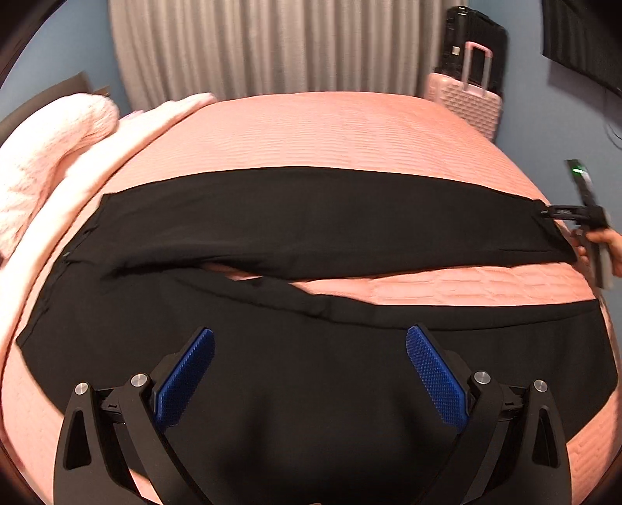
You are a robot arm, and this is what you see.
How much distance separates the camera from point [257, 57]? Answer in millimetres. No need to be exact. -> Along the camera's viewing axis, point [257, 57] is 1071 mm out.
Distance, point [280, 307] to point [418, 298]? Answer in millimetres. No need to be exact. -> From point [280, 307] to point [418, 298] it is 138 mm.
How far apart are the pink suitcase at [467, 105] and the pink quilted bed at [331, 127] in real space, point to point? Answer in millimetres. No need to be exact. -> Between the pink suitcase at [467, 105] and the pink quilted bed at [331, 127], the distance is 946 mm.
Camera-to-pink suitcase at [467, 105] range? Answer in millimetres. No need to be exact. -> The pink suitcase at [467, 105] appears at a camera distance of 880 mm.
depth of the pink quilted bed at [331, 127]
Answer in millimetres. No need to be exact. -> The pink quilted bed at [331, 127] sits 585 mm from the camera.
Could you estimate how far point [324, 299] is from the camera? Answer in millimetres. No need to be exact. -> In this image, the depth of point [324, 299] is roughly 216 mm.
